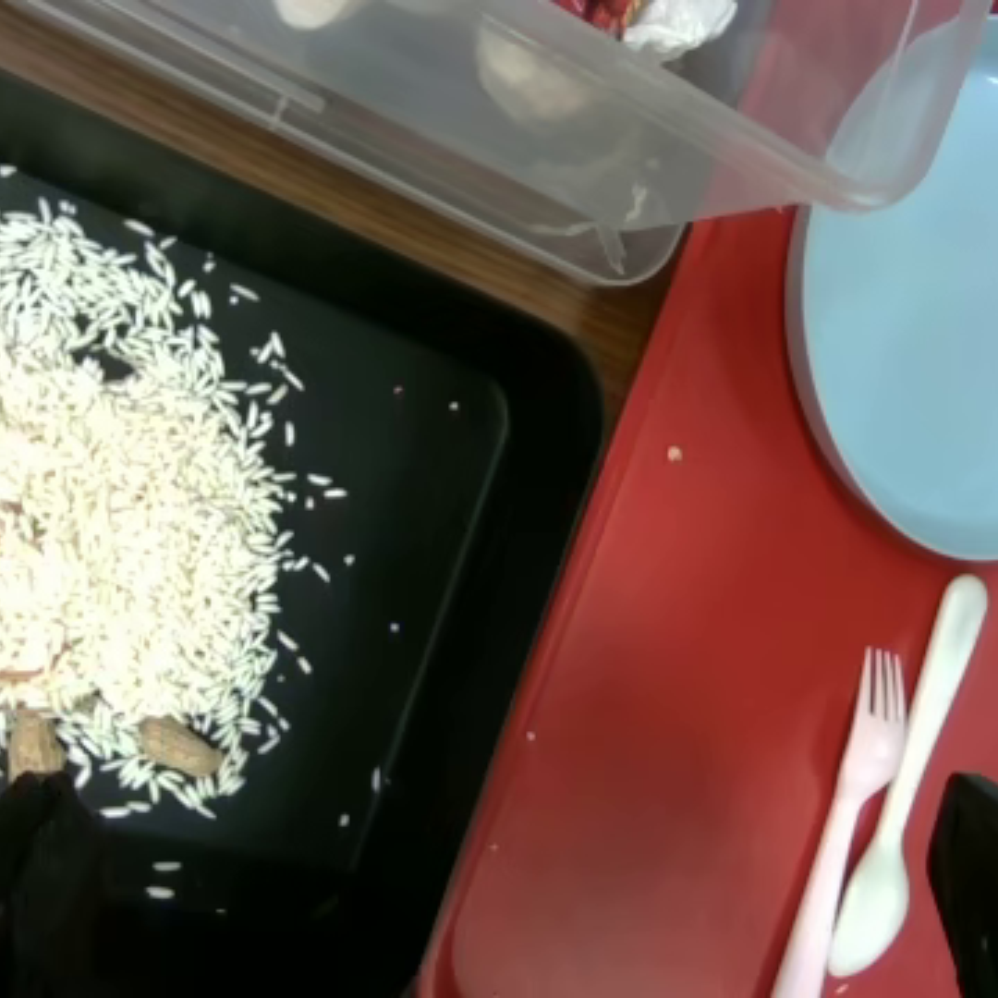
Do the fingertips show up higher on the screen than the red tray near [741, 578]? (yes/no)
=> No.
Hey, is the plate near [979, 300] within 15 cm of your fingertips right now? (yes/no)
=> No.
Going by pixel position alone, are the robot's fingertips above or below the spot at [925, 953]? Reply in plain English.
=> In the 2D image, the robot's fingertips are above the spot at [925, 953].
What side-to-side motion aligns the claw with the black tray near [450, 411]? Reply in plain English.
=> The horizontal offset in the image from the tool tip to the black tray near [450, 411] is 1.9 cm left.
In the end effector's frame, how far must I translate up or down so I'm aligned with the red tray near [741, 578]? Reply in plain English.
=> For the arm to point straight at the red tray near [741, 578], its up/down shift in the tool frame is 8.3 cm down.
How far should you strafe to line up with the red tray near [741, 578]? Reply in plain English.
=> The sideways correction needed to align the end effector with the red tray near [741, 578] is 7.5 cm right.
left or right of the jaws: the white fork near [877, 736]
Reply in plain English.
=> Horizontally, the white fork near [877, 736] is offset from the gripper to the right.
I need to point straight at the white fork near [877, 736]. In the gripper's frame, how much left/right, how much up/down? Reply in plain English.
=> To line the gripper up with the white fork near [877, 736] in its own frame, it should move 13.2 cm right and 14.9 cm down.
